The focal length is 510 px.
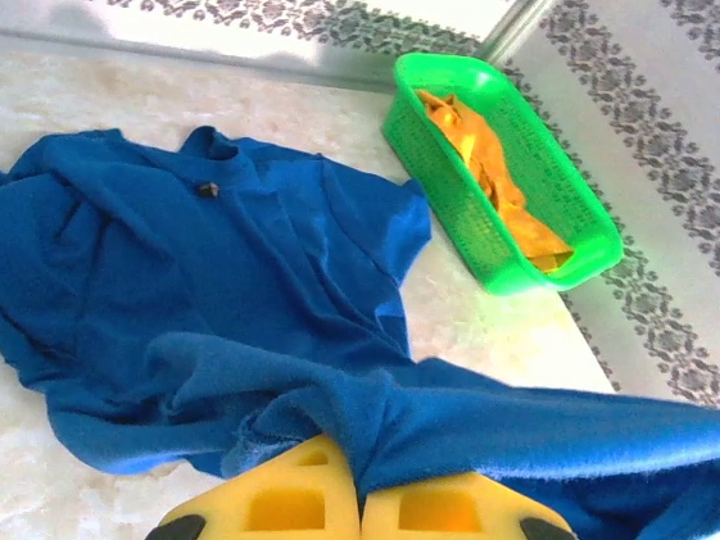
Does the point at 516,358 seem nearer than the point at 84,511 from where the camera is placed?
No

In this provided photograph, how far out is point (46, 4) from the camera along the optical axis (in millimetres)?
516

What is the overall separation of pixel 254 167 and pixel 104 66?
19.4cm

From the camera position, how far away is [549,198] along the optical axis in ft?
2.569

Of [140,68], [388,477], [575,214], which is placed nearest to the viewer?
[388,477]

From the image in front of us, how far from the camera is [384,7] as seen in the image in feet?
2.310

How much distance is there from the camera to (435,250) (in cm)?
66.0

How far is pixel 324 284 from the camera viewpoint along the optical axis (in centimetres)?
52.0

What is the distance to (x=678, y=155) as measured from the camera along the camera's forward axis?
67.2 centimetres

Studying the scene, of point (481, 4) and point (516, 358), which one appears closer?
point (516, 358)

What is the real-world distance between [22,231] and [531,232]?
2.055ft

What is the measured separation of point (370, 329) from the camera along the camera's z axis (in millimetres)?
502

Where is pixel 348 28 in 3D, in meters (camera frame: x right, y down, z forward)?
(-0.016, -0.337, 0.710)

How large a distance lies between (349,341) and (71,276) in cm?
24.3

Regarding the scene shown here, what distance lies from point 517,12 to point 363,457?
0.879m

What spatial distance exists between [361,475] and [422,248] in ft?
1.820

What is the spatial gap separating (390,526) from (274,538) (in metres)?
0.014

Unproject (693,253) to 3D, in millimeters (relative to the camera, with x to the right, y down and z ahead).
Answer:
(446, -22, 671)

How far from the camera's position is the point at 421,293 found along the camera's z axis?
608 millimetres

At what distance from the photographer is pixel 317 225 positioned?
1.836 ft

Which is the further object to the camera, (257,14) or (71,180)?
(257,14)

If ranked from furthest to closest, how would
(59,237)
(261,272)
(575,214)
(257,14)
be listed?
(575,214), (257,14), (261,272), (59,237)

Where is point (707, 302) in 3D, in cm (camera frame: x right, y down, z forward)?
(46.1, 4.3, 66.3)
